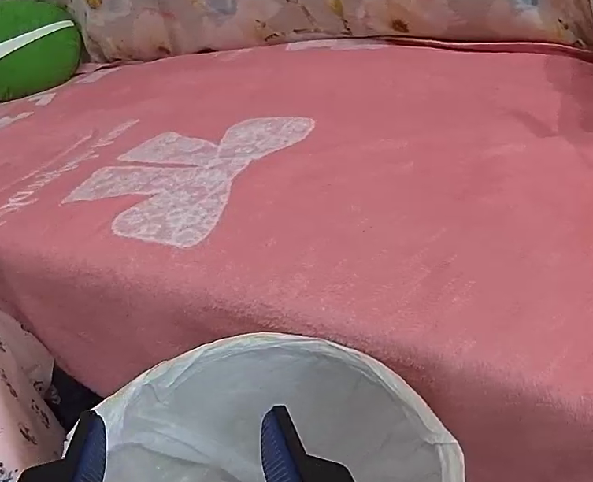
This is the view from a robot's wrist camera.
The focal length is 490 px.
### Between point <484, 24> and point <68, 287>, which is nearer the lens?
Point <68, 287>.

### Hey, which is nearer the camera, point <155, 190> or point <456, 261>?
Point <456, 261>.

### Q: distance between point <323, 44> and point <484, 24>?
30.4 centimetres.

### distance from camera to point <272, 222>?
41.3 centimetres.

